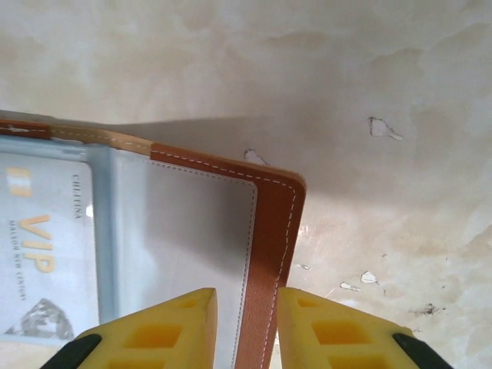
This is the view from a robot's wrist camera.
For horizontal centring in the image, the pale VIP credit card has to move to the right.
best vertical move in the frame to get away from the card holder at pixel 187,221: down
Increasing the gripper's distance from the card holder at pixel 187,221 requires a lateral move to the right.
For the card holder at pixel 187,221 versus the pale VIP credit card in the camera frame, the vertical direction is up.
